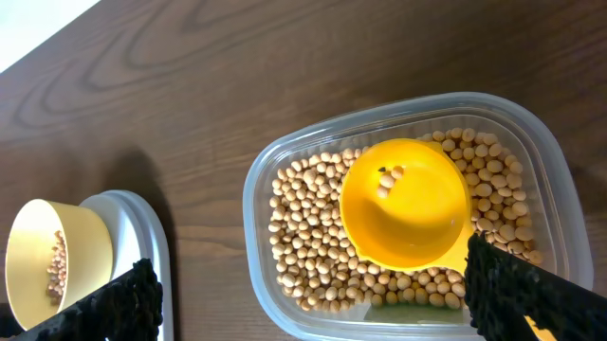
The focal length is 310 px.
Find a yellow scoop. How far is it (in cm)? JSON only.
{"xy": [403, 205], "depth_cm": 17.6}
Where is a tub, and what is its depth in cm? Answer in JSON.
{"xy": [261, 180], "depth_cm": 19.1}
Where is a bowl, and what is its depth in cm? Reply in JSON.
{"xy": [39, 265], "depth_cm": 31.7}
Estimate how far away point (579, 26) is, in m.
0.179
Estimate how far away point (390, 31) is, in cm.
23.1
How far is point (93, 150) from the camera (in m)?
0.395
